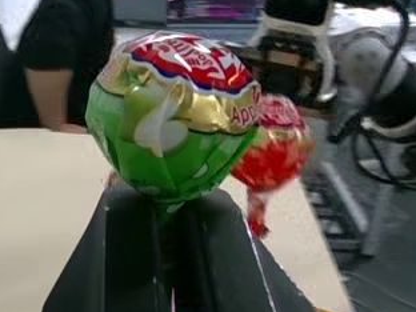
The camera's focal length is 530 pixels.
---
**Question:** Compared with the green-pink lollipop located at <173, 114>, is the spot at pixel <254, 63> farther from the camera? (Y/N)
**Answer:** Y

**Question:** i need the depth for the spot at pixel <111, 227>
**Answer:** 0.072 m

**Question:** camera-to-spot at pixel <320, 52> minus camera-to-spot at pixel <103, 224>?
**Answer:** 0.291 m

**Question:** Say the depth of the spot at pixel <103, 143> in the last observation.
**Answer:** 0.078 m

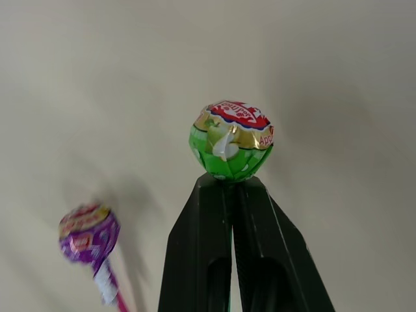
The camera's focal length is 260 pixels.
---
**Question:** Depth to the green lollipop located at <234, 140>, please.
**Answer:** 0.073 m

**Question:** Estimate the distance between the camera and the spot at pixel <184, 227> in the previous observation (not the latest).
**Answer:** 0.077 m

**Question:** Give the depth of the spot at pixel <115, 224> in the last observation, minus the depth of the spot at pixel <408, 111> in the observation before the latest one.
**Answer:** -0.321 m

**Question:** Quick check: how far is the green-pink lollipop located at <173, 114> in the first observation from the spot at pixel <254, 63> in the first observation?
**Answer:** 0.309 m

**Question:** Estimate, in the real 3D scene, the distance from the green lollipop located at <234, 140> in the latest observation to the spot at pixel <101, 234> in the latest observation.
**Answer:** 0.111 m

